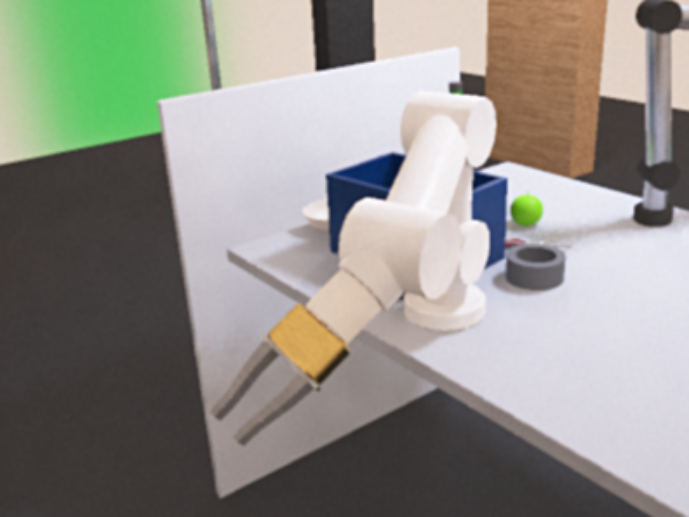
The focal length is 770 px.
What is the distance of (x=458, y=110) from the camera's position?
115.9cm

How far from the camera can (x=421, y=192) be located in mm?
989

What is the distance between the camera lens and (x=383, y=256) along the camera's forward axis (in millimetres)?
912

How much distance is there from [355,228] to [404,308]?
1.430 feet

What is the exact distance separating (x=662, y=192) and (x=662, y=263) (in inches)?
8.77

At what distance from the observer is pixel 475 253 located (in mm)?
1263

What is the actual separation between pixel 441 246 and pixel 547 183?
3.669ft

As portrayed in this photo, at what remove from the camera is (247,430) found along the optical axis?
0.894 metres

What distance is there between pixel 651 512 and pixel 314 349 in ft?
1.470

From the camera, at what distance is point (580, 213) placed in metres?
1.749

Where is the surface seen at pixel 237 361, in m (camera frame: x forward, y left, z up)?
(2.029, 0.281, -0.270)

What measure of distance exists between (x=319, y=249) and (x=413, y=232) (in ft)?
2.451

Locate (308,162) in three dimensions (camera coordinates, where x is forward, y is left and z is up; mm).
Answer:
(1979, 91, 245)

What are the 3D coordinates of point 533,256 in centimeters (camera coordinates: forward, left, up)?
(147.6, -36.4, 0.3)

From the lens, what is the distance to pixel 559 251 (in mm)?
1441

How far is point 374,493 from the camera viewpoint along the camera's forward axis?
6.938 feet

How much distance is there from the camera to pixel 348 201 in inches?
59.93
